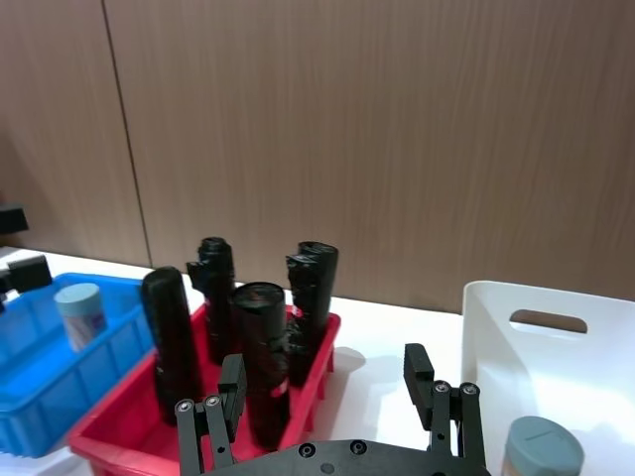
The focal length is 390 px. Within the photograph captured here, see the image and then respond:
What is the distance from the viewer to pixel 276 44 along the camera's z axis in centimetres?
54.0

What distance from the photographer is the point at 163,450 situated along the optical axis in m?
0.379

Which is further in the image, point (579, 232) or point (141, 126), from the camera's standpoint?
point (141, 126)

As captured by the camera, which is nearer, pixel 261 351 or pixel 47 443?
pixel 261 351

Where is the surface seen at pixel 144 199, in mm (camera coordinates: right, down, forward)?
(-310, -70, 704)

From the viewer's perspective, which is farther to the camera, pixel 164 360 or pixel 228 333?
pixel 228 333

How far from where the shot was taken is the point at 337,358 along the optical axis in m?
0.509

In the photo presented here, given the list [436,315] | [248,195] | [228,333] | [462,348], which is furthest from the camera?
[248,195]

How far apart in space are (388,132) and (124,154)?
0.458 meters

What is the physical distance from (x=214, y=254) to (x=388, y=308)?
306mm

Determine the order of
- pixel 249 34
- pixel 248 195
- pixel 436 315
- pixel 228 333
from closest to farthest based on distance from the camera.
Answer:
pixel 228 333
pixel 249 34
pixel 436 315
pixel 248 195

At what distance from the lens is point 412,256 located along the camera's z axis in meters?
0.593

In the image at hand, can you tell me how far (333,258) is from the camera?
42.1 centimetres

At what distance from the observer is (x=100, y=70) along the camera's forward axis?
0.635 metres

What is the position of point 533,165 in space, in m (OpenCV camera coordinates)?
(0.278, -0.094, 0.497)

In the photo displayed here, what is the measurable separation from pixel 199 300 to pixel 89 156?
0.338m

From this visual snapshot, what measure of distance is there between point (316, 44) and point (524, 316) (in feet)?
1.607

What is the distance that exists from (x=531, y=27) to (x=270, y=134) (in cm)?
35.9

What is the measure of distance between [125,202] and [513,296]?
65.3 centimetres

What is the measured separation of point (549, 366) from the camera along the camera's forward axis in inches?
17.93

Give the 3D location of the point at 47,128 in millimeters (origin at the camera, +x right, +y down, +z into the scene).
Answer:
(-492, -202, 708)

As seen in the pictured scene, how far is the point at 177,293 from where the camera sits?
0.361 metres

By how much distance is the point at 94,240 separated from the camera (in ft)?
2.541
